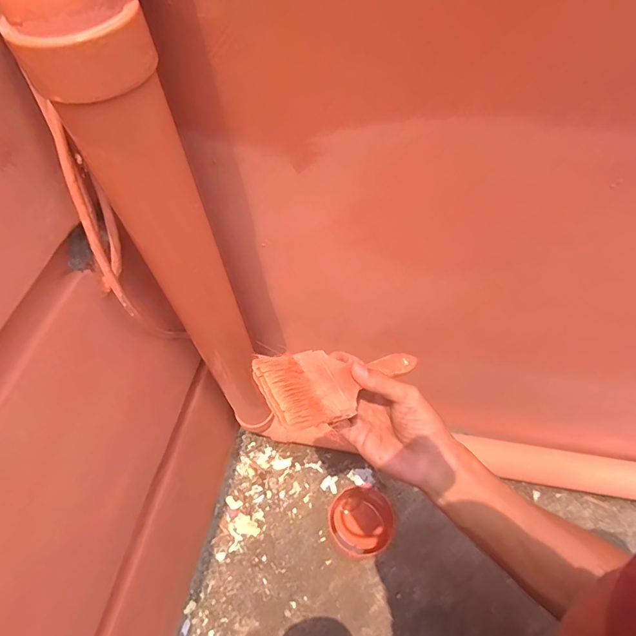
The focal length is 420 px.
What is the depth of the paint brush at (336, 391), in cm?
38.6
